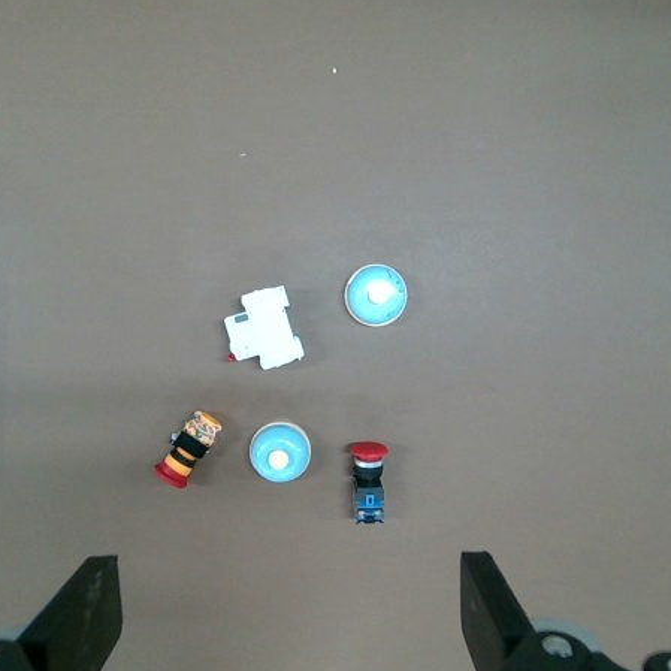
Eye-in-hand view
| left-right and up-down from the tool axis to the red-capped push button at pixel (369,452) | Right by 58 mm, then down by 89 mm. |
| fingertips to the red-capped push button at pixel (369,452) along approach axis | 417 mm. |
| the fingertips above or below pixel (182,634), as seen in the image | Above. |
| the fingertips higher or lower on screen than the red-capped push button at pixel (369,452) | Lower. |
